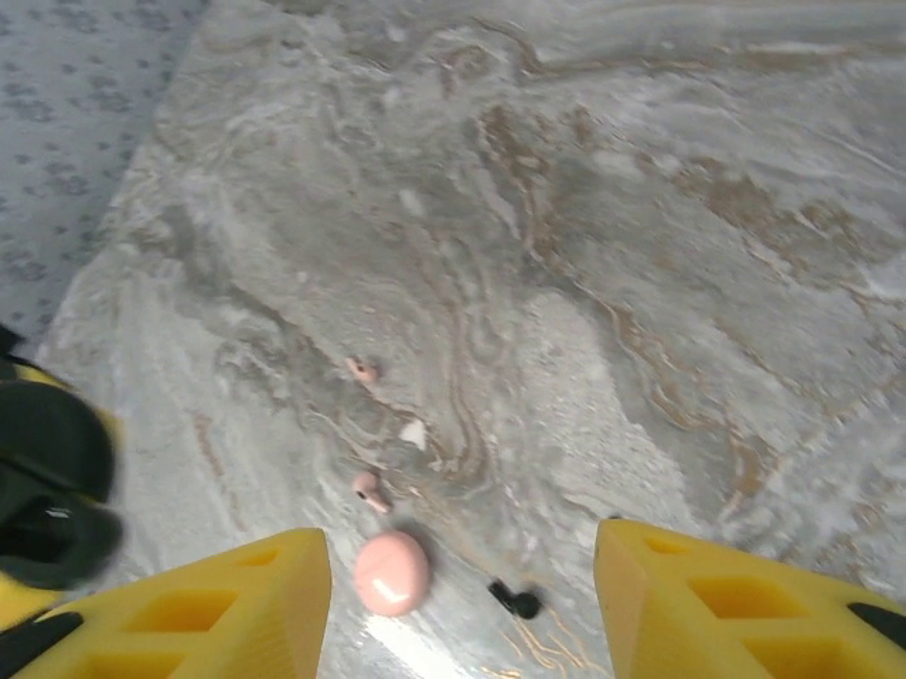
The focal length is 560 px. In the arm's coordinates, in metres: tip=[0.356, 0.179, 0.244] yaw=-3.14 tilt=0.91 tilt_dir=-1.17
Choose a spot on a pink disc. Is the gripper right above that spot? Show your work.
Pink disc: pixel (390, 573)
Going straight down, the gripper lands at: (658, 543)
Error right in the picture ≈ -0.152 m
Error up in the picture ≈ -0.016 m
Picture right, in the arm's axes = (cos(yaw), sin(yaw)) = (cos(-3.14), sin(-3.14)) = (-1.000, -0.002)
Picture up, in the arm's axes = (-sin(yaw), cos(yaw)) = (0.002, -1.000)
Move = error right × picture right + error up × picture up = -0.152 × (-1.000, -0.002) + (-0.016) × (0.002, -1.000) = (0.152, 0.016) m
Goal = tip + move = (0.356, 0.179) + (0.152, 0.016) = (0.508, 0.195) m
Distance to move = √(0.152² + 0.016²) = 0.153 m
Lined up (within 0.02 m)? 0.153 ≥ 0.02, so no
